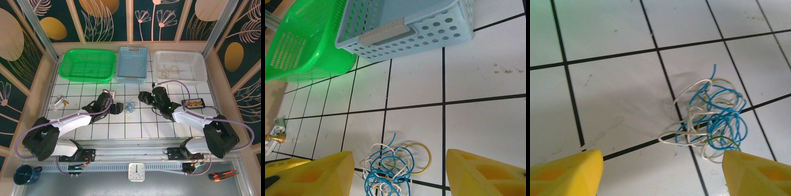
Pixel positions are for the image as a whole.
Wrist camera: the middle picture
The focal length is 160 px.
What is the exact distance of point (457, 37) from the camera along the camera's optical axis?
20.9 cm

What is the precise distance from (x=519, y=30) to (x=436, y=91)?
0.386ft

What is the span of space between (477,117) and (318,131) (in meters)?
0.339

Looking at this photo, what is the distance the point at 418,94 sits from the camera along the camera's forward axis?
0.241 meters

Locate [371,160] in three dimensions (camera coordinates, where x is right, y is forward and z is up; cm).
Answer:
(-3.8, 25.4, -9.6)

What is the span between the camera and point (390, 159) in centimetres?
23.5

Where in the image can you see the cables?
(391, 167)

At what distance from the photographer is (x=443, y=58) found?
0.234m

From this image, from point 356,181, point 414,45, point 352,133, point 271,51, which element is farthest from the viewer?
point 271,51

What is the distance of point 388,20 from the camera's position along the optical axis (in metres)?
0.338

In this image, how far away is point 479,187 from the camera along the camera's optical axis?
0.057 metres

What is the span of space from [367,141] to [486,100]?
191 mm

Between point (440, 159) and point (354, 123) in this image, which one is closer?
point (440, 159)

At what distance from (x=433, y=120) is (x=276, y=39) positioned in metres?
0.577

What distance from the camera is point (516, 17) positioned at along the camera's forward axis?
0.191m

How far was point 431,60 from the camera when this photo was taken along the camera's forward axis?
24.5cm

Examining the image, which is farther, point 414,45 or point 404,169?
point 414,45

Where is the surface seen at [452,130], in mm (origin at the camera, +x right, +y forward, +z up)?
(70, 196, -37)
